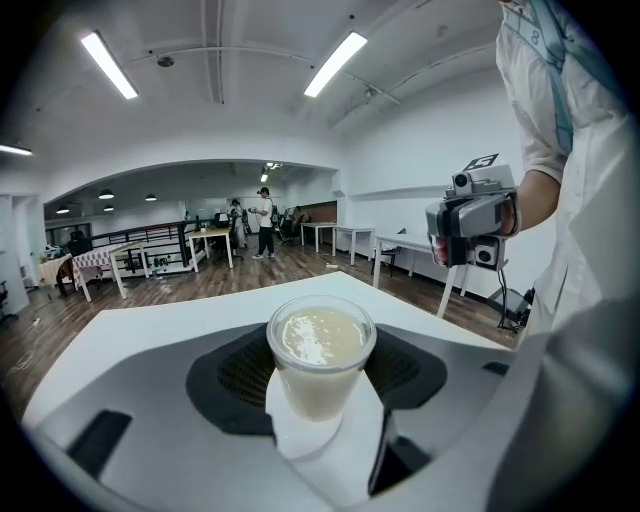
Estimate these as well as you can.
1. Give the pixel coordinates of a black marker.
not in the image
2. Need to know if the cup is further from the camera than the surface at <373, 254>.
no
